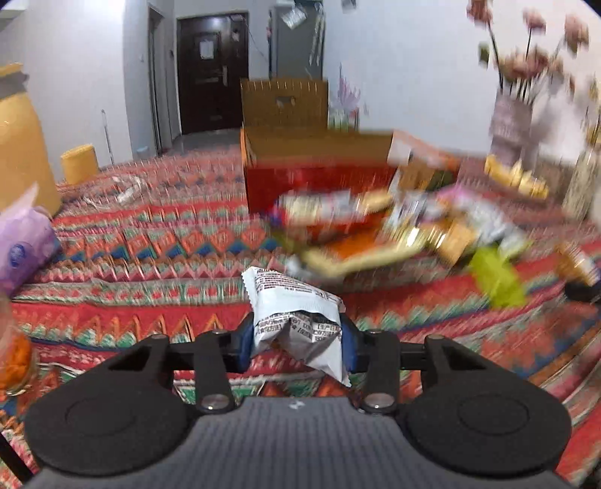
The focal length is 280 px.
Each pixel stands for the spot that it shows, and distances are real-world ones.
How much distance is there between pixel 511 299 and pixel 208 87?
4857 millimetres

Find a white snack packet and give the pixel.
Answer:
(297, 312)

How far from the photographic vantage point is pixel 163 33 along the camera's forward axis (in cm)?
274.4

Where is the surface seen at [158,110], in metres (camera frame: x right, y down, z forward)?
(-1.858, -1.861, 3.048)

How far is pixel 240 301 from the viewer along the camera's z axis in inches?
9.17

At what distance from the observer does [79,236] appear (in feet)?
1.012

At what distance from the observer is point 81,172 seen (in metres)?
0.498

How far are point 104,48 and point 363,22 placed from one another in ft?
7.424

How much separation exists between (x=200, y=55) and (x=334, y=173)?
468.4cm

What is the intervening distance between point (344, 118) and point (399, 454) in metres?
2.152

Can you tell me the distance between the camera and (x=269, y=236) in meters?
0.316

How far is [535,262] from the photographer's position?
0.283m

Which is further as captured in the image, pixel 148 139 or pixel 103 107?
pixel 148 139

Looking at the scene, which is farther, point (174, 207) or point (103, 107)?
point (103, 107)

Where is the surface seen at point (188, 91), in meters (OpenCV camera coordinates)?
(-1.808, -2.600, 3.823)

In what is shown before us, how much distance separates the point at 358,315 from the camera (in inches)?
8.74

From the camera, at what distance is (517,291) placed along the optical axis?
22.4 centimetres

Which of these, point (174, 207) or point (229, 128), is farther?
point (229, 128)
